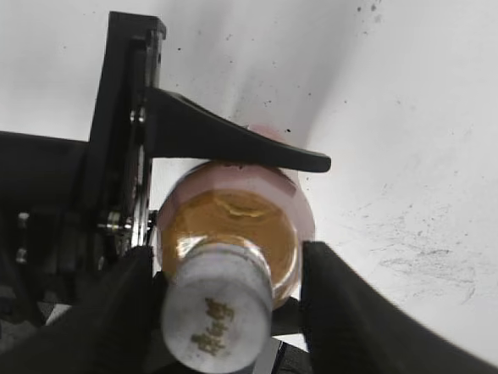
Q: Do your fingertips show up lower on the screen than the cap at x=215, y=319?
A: No.
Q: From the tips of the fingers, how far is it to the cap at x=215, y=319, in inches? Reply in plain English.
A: Roughly 1.1 inches.
